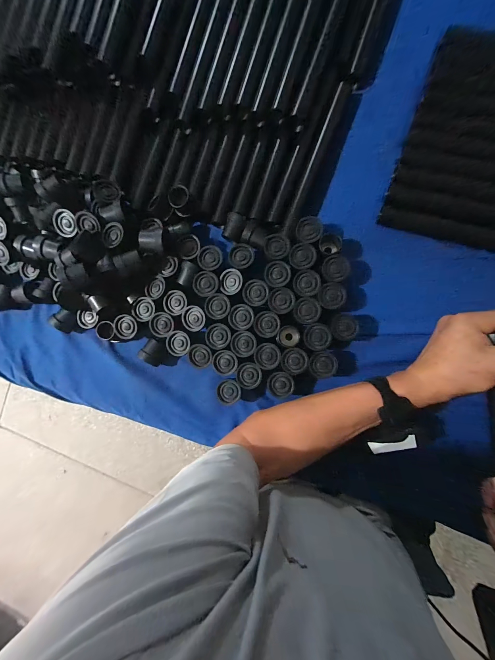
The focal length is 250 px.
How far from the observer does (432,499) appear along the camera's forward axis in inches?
13.53

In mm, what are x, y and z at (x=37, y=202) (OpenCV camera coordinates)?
(-310, -187, 383)

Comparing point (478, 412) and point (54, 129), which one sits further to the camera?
point (54, 129)

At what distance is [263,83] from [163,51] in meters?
0.148

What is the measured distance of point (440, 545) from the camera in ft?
3.133

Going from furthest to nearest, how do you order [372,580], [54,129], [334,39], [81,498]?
[81,498]
[54,129]
[334,39]
[372,580]

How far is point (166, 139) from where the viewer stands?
38.6 centimetres

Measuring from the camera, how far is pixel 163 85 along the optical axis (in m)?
0.372

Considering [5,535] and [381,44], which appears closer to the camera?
[381,44]

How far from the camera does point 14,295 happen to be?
0.422m

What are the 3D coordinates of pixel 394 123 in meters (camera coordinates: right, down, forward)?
(0.198, -0.277, 0.352)

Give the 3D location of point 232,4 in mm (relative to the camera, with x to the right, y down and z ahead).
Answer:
(-20, -451, 368)

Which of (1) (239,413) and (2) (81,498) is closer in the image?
(1) (239,413)

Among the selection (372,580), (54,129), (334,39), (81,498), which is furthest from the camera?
(81,498)

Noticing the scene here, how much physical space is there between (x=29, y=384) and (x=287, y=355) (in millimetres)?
444

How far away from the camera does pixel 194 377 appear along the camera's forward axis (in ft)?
1.265

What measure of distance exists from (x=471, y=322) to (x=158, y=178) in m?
0.442

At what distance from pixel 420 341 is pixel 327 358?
0.394ft

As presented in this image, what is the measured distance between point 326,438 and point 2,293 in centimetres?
55.0

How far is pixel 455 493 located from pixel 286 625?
0.301m

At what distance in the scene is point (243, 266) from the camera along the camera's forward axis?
0.351 m

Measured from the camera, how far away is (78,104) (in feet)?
1.245

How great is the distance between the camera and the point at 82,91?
373mm
